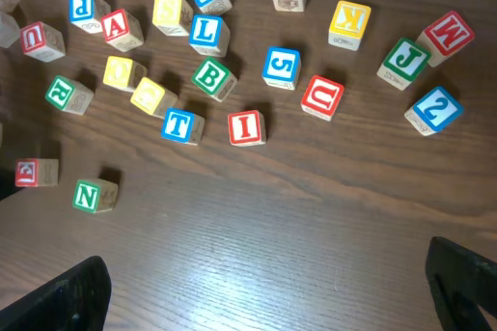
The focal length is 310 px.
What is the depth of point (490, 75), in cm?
28.2
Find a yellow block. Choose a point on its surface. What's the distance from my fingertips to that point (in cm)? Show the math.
Where the fingertips would meet: at (255, 273), depth ~ 9.5 cm
Yellow block: at (350, 18), depth ~ 27.8 cm
Ahead = object depth - fingertip depth = 27.8 - 9.5 = 18.3 cm
Right of the fingertips ~ 8.4 cm
Down from the fingertips ~ -15.9 cm
Distance = sqrt(ahead**2 + right**2 + down**2) = sqrt(18.3**2 + 8.4**2 + (-15.9)**2) = 25.7 cm
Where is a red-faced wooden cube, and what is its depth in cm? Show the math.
Position in the image: (35, 170)
Edges: (37, 159), (37, 186)
Apparent size = 186 - 159 = 27 px
Actual size ~ 3.0 cm
Distance from the camera = focal length * actual size / apparent size = 310 * 3.0 / 27 = 34.4 cm
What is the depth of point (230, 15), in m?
0.332
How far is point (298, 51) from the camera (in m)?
0.286
